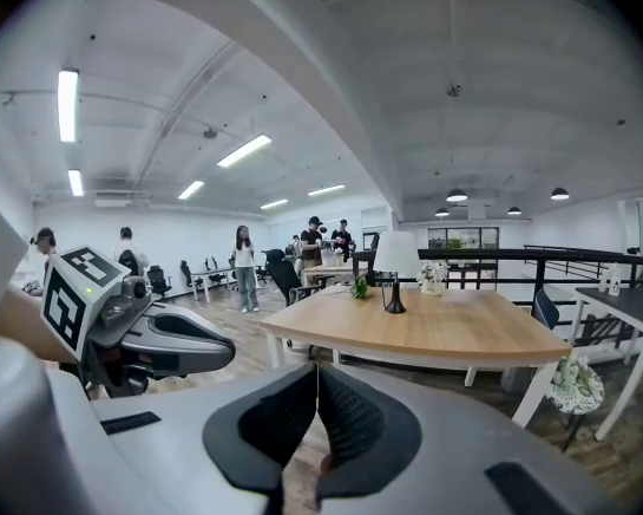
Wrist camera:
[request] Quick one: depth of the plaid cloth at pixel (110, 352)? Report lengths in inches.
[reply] plaid cloth not visible
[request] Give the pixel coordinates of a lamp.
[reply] (395, 269)
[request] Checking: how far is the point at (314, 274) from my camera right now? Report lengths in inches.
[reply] 107 in
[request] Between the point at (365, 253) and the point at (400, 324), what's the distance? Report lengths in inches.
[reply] 38 in
